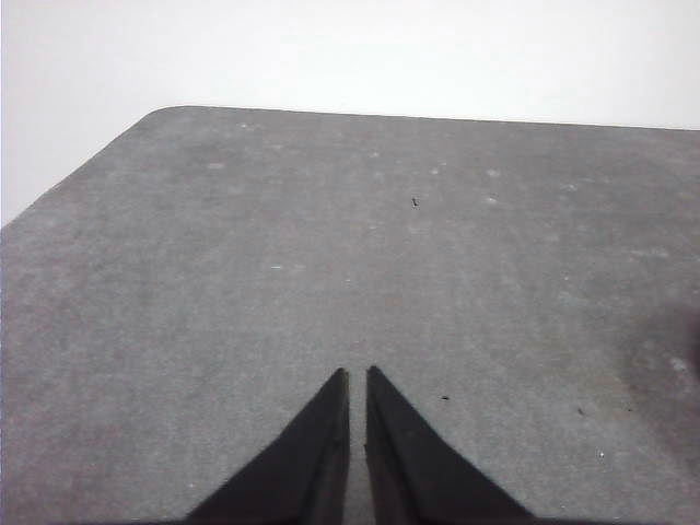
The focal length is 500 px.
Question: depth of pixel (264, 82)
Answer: 69.4 centimeters.

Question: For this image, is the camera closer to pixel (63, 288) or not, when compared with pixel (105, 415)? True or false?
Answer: False.

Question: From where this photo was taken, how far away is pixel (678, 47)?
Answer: 66.4 centimeters.

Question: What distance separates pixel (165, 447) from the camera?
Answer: 24.3 centimeters.

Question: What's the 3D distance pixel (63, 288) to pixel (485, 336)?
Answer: 29.0 centimeters.

